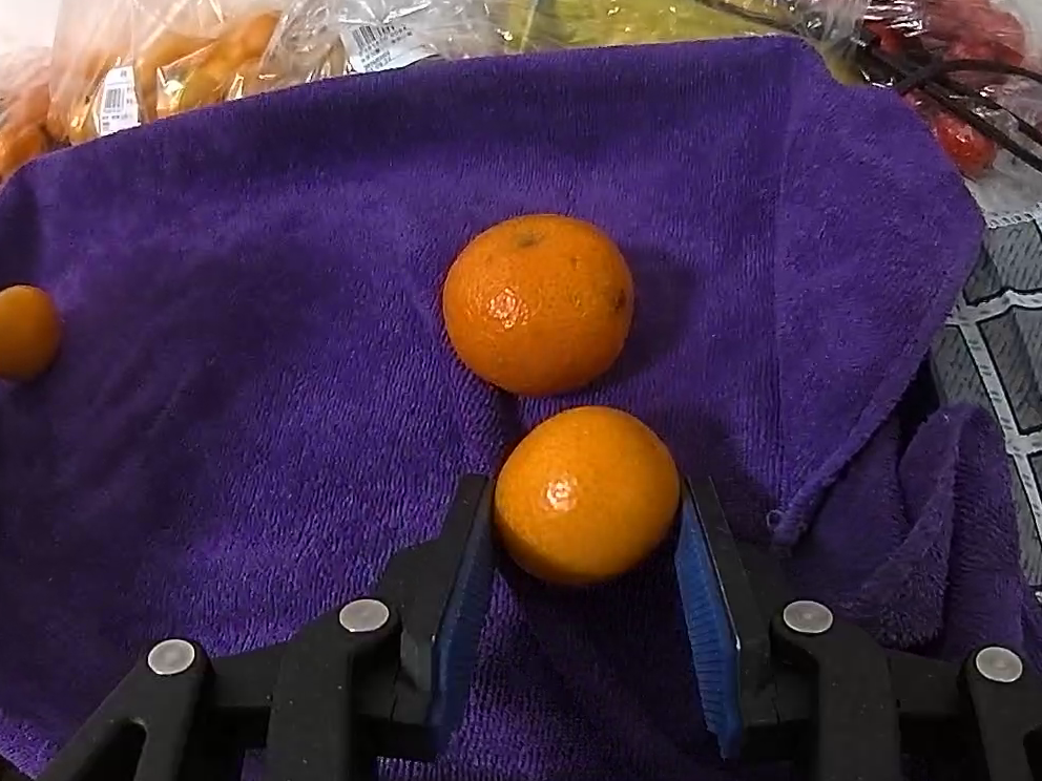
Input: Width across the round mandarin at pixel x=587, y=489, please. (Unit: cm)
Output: ~3.2 centimetres
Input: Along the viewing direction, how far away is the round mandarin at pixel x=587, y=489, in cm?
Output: ~10.1 centimetres
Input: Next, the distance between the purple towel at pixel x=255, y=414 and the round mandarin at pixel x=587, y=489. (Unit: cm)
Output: ~9.9 centimetres
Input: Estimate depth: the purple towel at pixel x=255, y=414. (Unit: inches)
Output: ~6.0 inches
